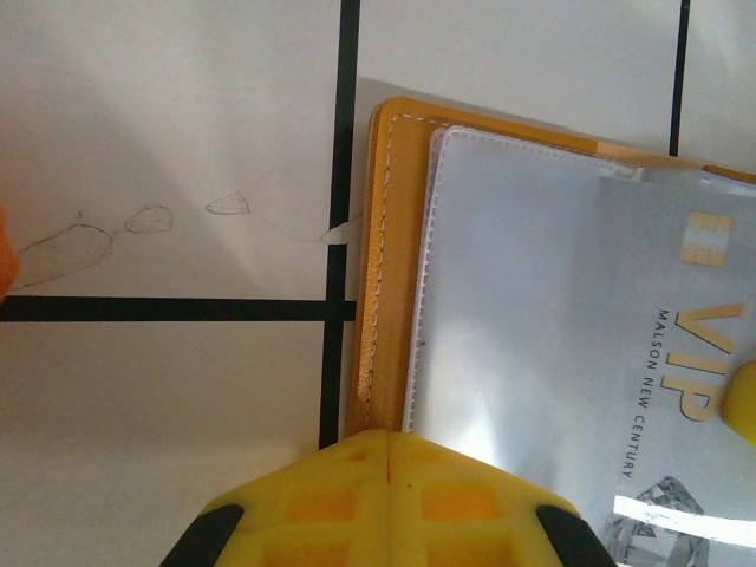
Hooking the VIP card at (x=697, y=353) and towing it rightward across the picture would take it which way, toward the centre or away from the centre?
Answer:
Away from the centre.
In the camera's view, would moving the gripper a little to the right bring it sideways nearer to the VIP card at (x=697, y=353)?
Answer:
Yes.
